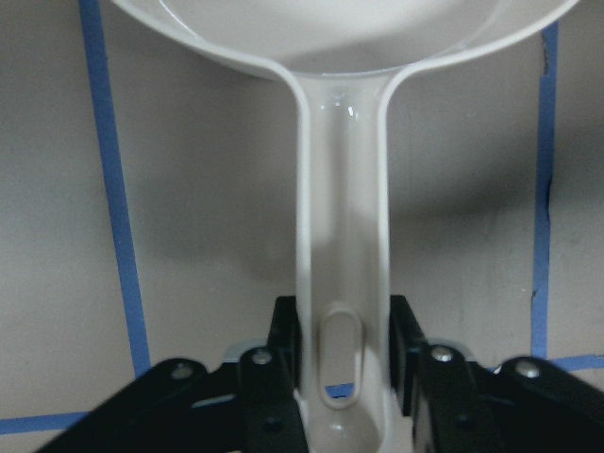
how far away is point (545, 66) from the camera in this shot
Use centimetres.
24.9 cm from the camera.
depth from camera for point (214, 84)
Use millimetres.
Maybe 235 mm.
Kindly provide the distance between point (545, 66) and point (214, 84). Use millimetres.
approx 187 mm
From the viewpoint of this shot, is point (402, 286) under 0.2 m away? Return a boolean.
False
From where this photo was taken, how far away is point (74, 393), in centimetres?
Estimated at 24.9 cm.
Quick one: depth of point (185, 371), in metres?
Roughly 0.102 m.
